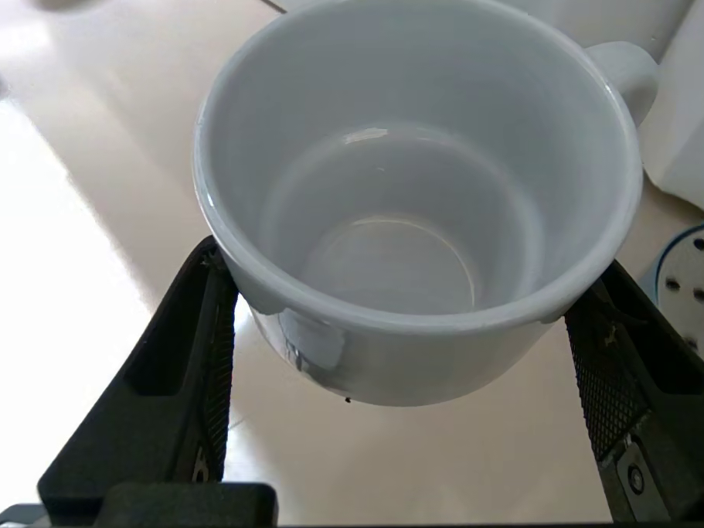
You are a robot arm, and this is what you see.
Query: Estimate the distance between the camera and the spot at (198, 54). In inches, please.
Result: It's roughly 19.6 in from the lens.
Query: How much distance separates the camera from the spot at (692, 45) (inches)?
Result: Looks like 11.7 in.
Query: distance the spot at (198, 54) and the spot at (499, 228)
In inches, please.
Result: Straight line: 18.0 in.
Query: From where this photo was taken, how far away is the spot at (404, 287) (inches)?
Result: Depth: 5.5 in.
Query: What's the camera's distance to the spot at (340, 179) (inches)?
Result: The depth is 5.6 in.
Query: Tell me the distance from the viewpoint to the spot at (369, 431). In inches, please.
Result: Its depth is about 11.3 in.
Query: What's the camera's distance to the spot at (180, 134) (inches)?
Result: It's 17.1 in away.
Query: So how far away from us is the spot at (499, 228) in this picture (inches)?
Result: The camera is 5.3 in from the spot at (499, 228).
